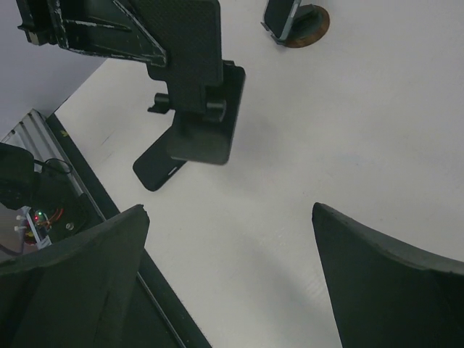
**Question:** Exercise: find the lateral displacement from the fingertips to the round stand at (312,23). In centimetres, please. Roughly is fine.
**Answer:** I'd say 14 cm right.

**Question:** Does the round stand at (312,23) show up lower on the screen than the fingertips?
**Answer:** No.

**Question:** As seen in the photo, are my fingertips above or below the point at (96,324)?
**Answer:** The fingertips appear above the point at (96,324) in the photo.

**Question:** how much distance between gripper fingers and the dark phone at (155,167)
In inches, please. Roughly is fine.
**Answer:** Approximately 14 in.

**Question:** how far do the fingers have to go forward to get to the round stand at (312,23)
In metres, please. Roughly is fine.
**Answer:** Approximately 0.42 m.

